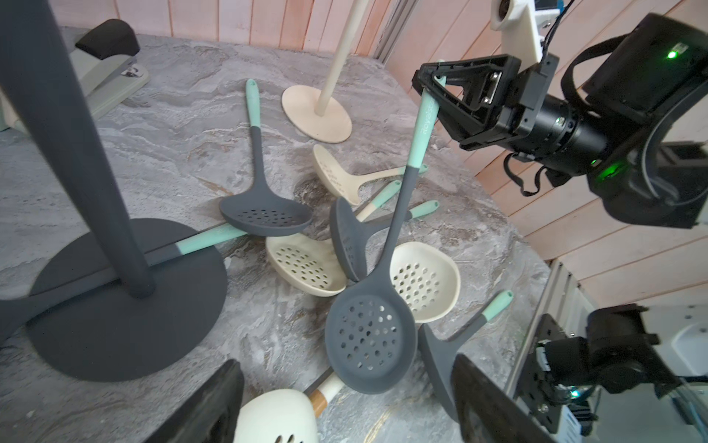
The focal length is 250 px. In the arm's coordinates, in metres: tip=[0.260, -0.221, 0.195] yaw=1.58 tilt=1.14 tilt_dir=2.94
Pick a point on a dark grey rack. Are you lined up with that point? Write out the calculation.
Dark grey rack: pixel (96, 172)
Where the gripper would land, going straight down: (274, 394)
Error right in the image ~ -0.115 m
Error up in the image ~ 0.068 m
Image right, in the arm's axes = (cos(yaw), sin(yaw)) = (cos(1.58), sin(1.58)) = (-0.009, 1.000)
Image up, in the arm's axes = (-sin(yaw), cos(yaw)) = (-1.000, -0.009)
Move = error right * image right + error up * image up = -0.115 * (-0.009, 1.000) + 0.068 * (-1.000, -0.009) = (-0.067, -0.116) m
New position = tip + move = (0.260, -0.221) + (-0.067, -0.116) = (0.193, -0.337) m
Distance to move = sqrt((-0.067)**2 + (-0.116)**2) = 0.134 m
Lined up (within 0.02 m)? 0.134 >= 0.02, so no
